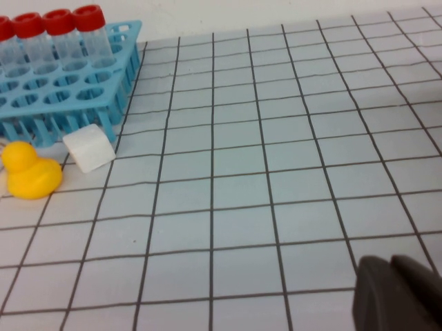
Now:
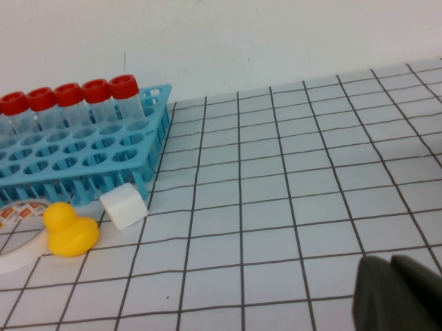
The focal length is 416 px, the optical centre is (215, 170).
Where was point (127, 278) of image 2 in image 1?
[92, 222]
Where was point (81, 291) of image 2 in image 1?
[43, 234]
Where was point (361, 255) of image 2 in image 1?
[331, 202]
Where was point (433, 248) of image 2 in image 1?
[403, 196]
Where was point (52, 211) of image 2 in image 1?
[10, 150]
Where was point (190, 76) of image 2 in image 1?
[163, 13]
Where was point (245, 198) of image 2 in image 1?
[217, 144]
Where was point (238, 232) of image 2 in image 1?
[209, 178]
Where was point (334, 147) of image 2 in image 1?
[310, 95]
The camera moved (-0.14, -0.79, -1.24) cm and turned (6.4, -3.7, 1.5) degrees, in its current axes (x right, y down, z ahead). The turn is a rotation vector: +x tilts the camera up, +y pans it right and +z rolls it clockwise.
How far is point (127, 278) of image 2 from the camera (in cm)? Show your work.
In image 1: (92, 222)
Lens distortion: small
With the camera's turn undone = (92, 222) rotated by (-6.4, 3.7, -1.5) degrees = (121, 272)
Disparity in x = 121 - 127 = -6 px, too small to triangulate
Estimated depth: about 30.2 cm
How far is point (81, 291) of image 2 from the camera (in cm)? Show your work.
In image 1: (43, 234)
Lens distortion: small
With the camera's turn undone = (43, 234) rotated by (-6.4, 3.7, -1.5) degrees = (72, 285)
Disparity in x = 72 - 81 = -9 px, too small to triangulate
Estimated depth: about 29.9 cm
